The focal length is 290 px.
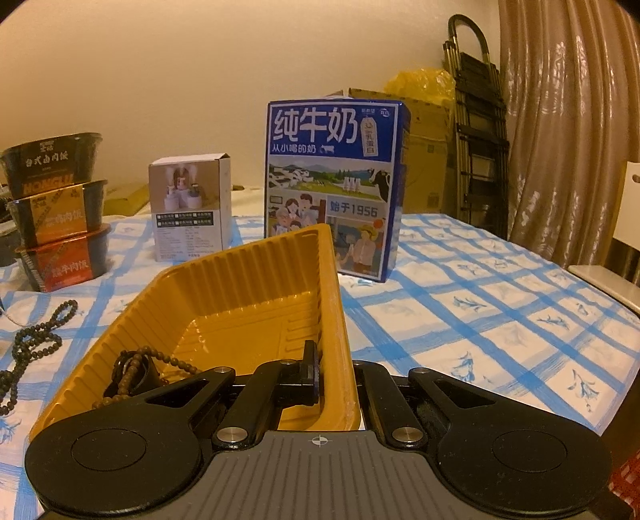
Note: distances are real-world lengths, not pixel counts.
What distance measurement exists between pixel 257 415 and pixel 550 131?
184.9 cm

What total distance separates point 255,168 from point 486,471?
134.8 cm

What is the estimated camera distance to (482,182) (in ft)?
4.79

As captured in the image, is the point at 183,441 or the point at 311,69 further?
the point at 311,69

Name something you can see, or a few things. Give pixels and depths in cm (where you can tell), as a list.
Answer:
- yellow tray (240,296): 33.1 cm
- blue milk carton (334,192): 45.0 cm
- checked cloth (481,304): 40.7 cm
- dark bead string (33,348)
- small white box (189,208): 47.4 cm

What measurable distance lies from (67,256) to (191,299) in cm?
28.1

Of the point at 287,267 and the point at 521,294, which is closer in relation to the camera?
the point at 287,267

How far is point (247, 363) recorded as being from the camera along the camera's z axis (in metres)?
0.23

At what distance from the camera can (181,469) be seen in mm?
43

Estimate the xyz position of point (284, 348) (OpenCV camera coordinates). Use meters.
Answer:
(-0.028, 0.057, 0.232)

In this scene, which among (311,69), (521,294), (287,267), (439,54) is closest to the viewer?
(287,267)

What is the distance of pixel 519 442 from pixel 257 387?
6.8 centimetres

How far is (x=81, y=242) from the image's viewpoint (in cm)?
38.5

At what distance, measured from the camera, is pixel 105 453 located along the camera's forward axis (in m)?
0.04

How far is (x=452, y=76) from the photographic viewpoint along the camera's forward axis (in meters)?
1.24

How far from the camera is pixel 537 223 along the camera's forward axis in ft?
4.51

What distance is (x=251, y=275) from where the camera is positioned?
324 mm

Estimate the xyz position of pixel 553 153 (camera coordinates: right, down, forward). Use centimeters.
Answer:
(126.5, -66.7, 114.6)
